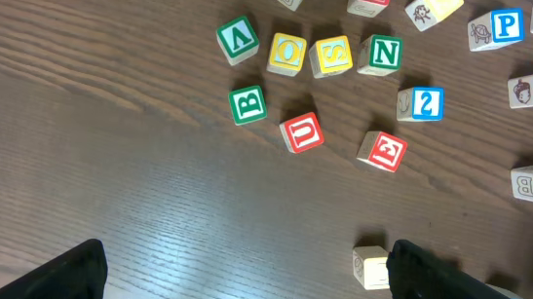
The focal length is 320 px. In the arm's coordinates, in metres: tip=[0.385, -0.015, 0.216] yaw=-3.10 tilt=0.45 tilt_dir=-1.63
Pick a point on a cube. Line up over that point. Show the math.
Cube: pixel (330, 50)
Going straight down, the gripper lands at: (231, 178)
Gap right in the image ≈ 0.088 m
Gap up in the image ≈ 0.121 m
Image right, in the arm's axes = (cos(yaw), sin(yaw)) = (cos(-3.10), sin(-3.10)) = (-0.999, -0.042)
Image up, in the arm's axes = (-sin(yaw), cos(yaw)) = (0.042, -0.999)
Move = gap right × image right + gap up × image up = 0.088 × (-0.999, -0.042) + 0.121 × (0.042, -0.999) = (-0.083, -0.125) m
Target = tip + move = (0.385, -0.015) + (-0.083, -0.125) = (0.302, -0.140) m
Distance to move = √((-0.083)² + (-0.125)²) = 0.150 m
Already lined up (within 0.02 m)? 0.150 ≥ 0.02, so no
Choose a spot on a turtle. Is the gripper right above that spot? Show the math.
Turtle: pixel (479, 32)
Going straight down, the gripper lands at: (231, 178)
Gap right in the image ≈ 0.240 m
Gap up in the image ≈ 0.146 m
Image right, in the arm's axes = (cos(yaw), sin(yaw)) = (cos(-3.10), sin(-3.10)) = (-0.999, -0.042)
Image up, in the arm's axes = (-sin(yaw), cos(yaw)) = (0.042, -0.999)
Move = gap right × image right + gap up × image up = 0.240 × (-0.999, -0.042) + 0.146 × (0.042, -0.999) = (-0.234, -0.156) m
Target = tip + move = (0.385, -0.015) + (-0.234, -0.156) = (0.151, -0.171) m
Distance to move = √((-0.234)² + (-0.156)²) = 0.281 m
Lined up (within 0.02 m)? 0.281 ≥ 0.02, so no
